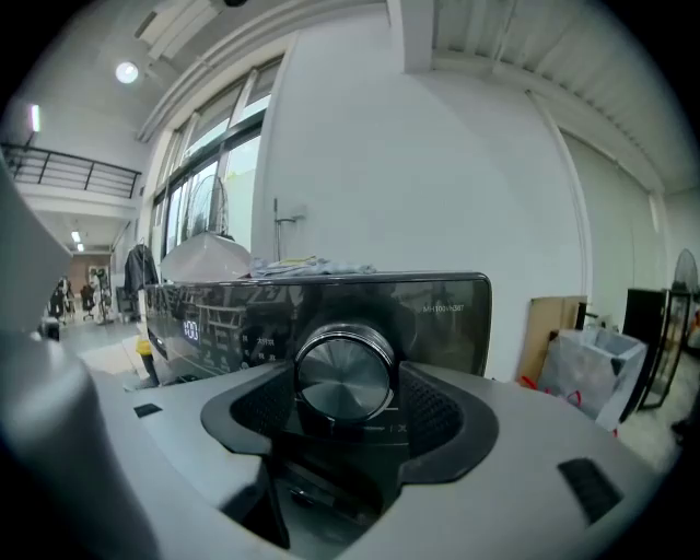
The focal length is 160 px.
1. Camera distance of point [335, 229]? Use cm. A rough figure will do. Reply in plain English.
I'd say 87 cm.
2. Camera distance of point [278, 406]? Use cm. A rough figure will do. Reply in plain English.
I'd say 7 cm.
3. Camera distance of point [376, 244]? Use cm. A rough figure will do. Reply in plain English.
I'd say 83 cm.
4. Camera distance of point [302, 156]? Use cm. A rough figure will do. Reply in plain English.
I'd say 88 cm.
